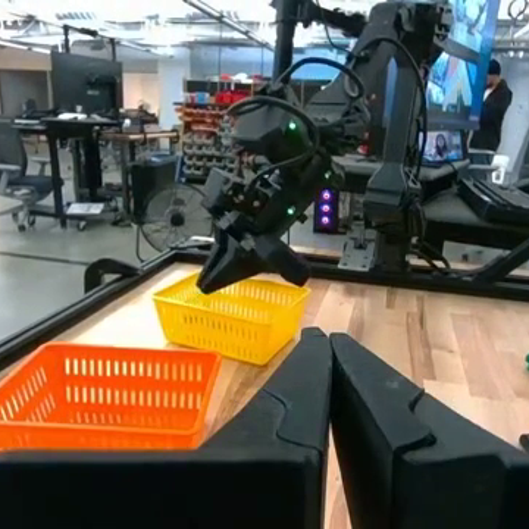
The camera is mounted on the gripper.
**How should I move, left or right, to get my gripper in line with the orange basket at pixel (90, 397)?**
Left

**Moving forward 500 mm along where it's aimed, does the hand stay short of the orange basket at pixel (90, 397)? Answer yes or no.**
No

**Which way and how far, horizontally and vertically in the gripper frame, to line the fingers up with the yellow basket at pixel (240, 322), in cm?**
Left: 5.9 cm and down: 17.2 cm

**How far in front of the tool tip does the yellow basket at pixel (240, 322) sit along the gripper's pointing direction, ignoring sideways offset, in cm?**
36.5 cm

